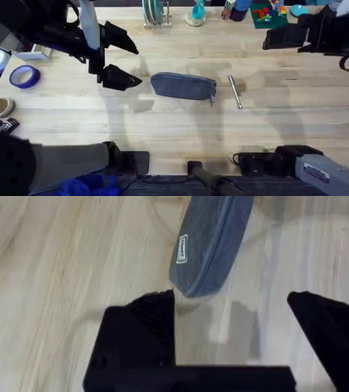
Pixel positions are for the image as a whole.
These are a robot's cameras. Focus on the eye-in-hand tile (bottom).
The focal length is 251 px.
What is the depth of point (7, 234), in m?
0.365
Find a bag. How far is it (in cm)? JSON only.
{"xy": [182, 249], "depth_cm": 33.0}
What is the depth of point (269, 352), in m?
0.357
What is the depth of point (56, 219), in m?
0.374
